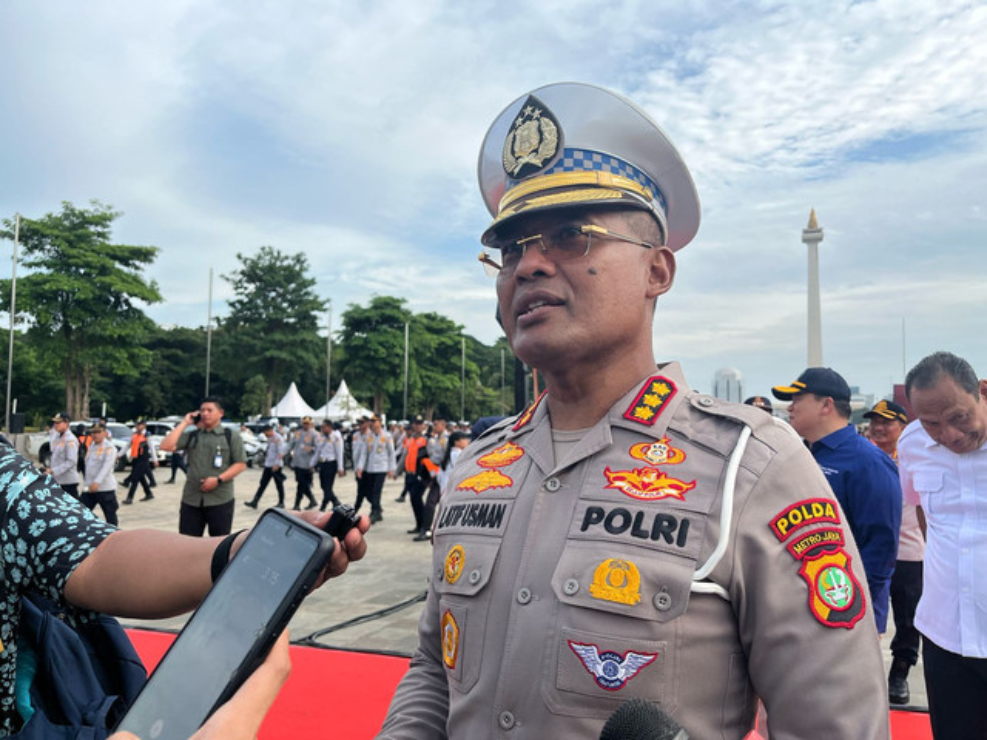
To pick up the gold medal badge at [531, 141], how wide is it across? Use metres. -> 0.051 metres
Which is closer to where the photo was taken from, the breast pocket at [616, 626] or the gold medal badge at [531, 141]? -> The breast pocket
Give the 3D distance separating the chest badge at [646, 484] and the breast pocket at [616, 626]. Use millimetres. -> 118 millimetres
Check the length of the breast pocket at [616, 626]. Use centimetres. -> 13.5 centimetres
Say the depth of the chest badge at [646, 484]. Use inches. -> 31.4 inches
